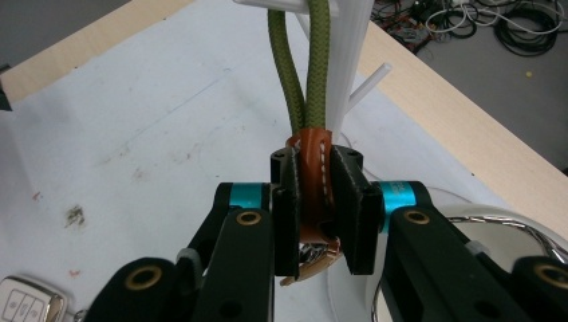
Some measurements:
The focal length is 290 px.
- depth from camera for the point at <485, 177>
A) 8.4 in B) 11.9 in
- B
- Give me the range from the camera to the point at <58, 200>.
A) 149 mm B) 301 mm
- B
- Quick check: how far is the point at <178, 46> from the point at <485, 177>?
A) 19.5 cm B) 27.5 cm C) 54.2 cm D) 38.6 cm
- D
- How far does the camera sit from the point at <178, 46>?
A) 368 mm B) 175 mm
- A
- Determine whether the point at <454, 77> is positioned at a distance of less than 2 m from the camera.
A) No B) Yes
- B
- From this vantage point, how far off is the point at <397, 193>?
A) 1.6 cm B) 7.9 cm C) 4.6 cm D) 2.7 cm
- B
